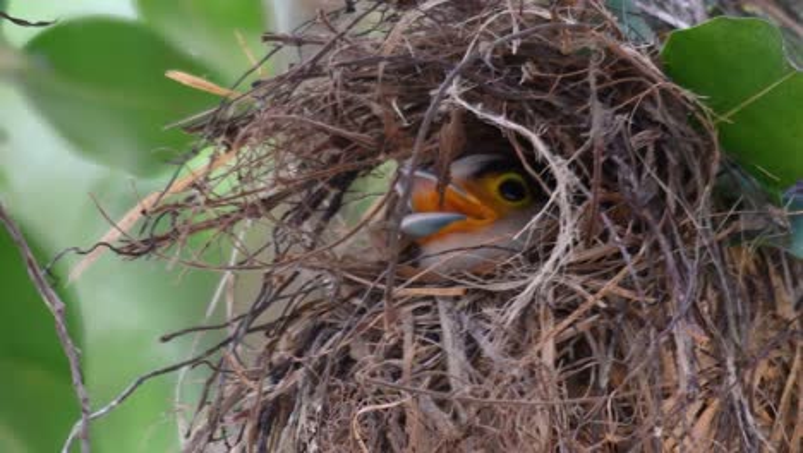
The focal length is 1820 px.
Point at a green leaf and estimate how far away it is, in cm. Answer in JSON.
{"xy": [112, 91], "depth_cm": 48.7}
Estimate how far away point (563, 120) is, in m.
0.396
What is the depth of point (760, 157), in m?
0.386
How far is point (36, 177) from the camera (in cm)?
51.2
